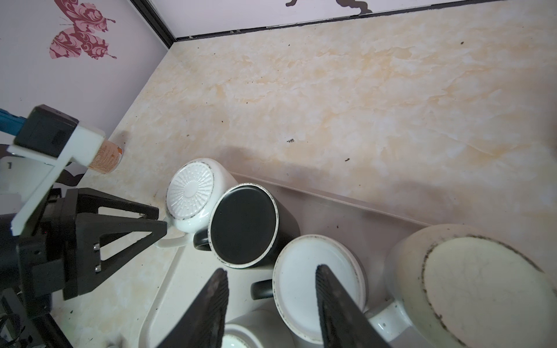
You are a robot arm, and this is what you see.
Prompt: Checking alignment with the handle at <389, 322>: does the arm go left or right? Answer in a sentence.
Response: The lateral correction needed for the handle at <389, 322> is to the right.

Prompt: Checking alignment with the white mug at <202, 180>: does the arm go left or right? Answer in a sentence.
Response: The lateral correction needed for the white mug at <202, 180> is to the left.

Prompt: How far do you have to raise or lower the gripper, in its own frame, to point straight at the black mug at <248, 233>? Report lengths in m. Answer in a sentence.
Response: The gripper's vertical error to the black mug at <248, 233>, expressed in its own frame, is 0.055 m down.

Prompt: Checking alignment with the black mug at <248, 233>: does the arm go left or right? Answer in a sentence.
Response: The lateral correction needed for the black mug at <248, 233> is to the left.

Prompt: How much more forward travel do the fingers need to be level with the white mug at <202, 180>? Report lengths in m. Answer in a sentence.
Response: The remaining forward travel before the fingers are even with the white mug at <202, 180> is 0.155 m.

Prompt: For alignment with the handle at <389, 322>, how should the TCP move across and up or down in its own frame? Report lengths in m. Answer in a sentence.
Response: To line the gripper up with the handle at <389, 322> in its own frame, it should move 0.098 m right and 0.090 m down.

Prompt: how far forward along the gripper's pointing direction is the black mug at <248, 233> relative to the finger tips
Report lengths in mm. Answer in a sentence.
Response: Along the tool axis, the black mug at <248, 233> sits beyond the tool tip by 81 mm.

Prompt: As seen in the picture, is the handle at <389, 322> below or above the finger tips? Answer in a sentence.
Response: In the picture, the handle at <389, 322> is below the finger tips.

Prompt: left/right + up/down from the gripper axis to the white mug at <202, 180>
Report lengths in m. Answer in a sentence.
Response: Aligning the claw with the white mug at <202, 180> in the gripper frame takes 0.085 m left and 0.042 m down.

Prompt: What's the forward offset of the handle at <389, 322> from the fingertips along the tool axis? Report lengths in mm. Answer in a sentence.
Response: Only counting the approach direction, the handle at <389, 322> is forward of the fingertip plane by 25 mm.

